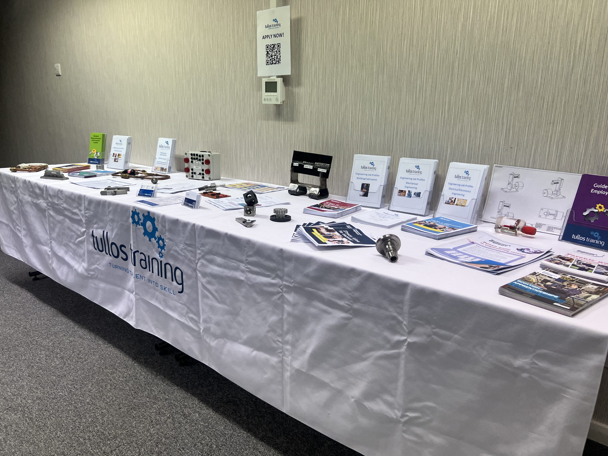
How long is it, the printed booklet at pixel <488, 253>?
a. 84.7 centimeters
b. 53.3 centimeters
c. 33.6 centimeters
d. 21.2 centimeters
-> c
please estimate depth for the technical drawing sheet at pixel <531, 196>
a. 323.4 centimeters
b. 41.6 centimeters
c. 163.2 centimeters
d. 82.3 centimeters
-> c
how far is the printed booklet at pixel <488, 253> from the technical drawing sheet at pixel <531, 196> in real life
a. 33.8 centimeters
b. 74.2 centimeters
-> a
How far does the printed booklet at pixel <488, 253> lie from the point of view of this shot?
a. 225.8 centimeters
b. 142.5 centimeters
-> b
